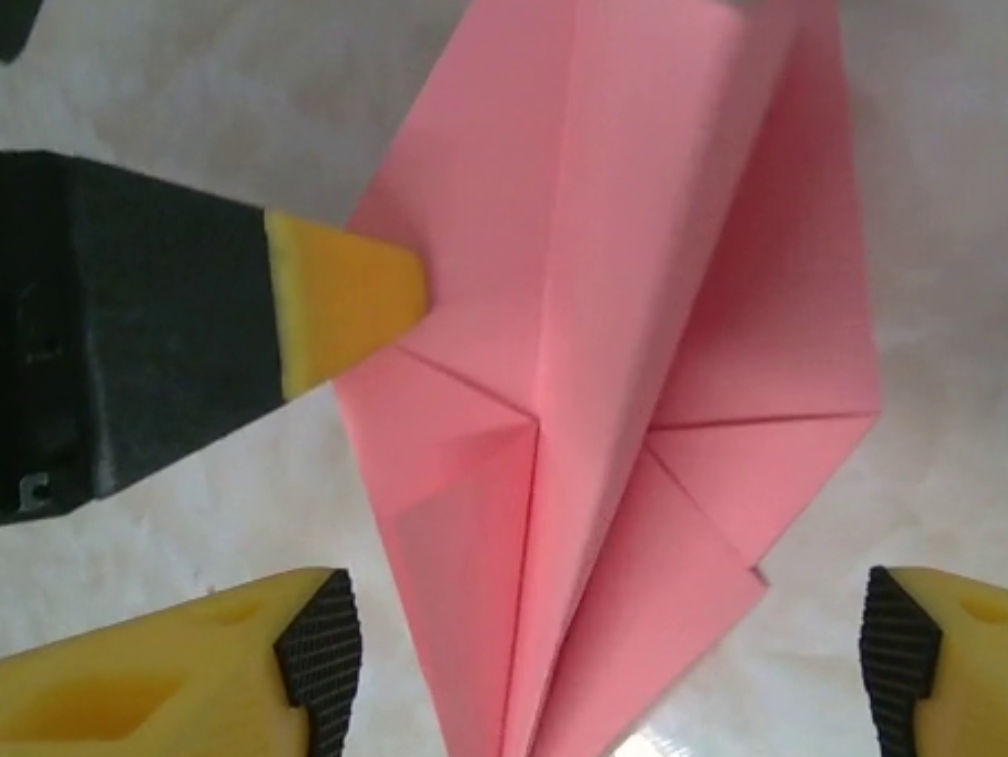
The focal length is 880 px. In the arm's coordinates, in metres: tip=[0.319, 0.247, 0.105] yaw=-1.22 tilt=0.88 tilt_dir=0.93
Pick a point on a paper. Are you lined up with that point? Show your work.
Paper: pixel (585, 338)
Going straight down, the gripper lands at: (872, 561)
Offset right in the picture ≈ -0.047 m
Offset up in the picture ≈ 0.044 m
Picture right, in the arm's axes = (cos(yaw), sin(yaw)) = (cos(-1.22), sin(-1.22)) = (0.344, -0.939)
Picture up, in the arm's axes = (-sin(yaw), cos(yaw)) = (0.939, 0.344)
Move = offset right · picture right + offset up · picture up = -0.047 · (0.344, -0.939) + 0.044 · (0.939, 0.344) = (0.025, 0.059) m
New position = tip + move = (0.319, 0.247) + (0.025, 0.059) = (0.344, 0.306) m
Length of the move = √(0.025² + 0.059²) = 0.064 m
Lined up (within 0.02 m)? 0.064 ≥ 0.02, so no
